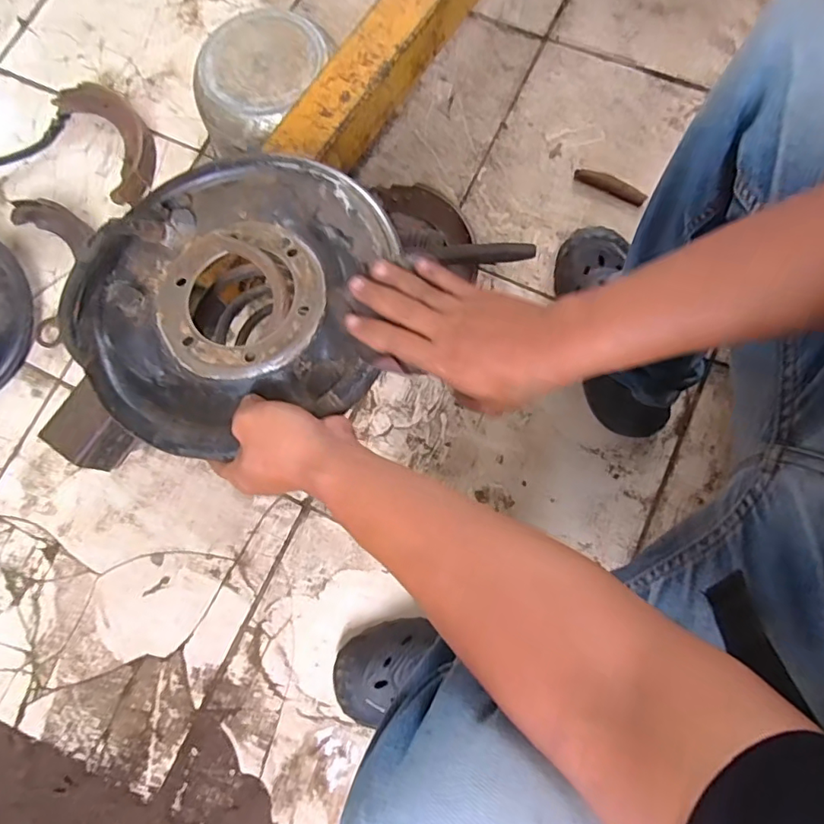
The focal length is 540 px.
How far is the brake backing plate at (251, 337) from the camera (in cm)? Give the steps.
Edge pixels: (80, 256), (398, 256)
Physical size parallel to the image plane ~ 25.9 cm
Size in the image = 398 - 80 = 318 px
Distance = focal length * physical size / size in the image = 540 * 25.9 / 318 = 44.0 cm
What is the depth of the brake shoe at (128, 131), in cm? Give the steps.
Edge pixels: (80, 83), (146, 193)
Physical size parallel to the image plane ~ 19.9 cm
Size in the image = sqrt((146 - 80)**2 + (193 - 83)**2) = 128 px
Distance = focal length * physical size / size in the image = 540 * 19.9 / 128 = 84.0 cm
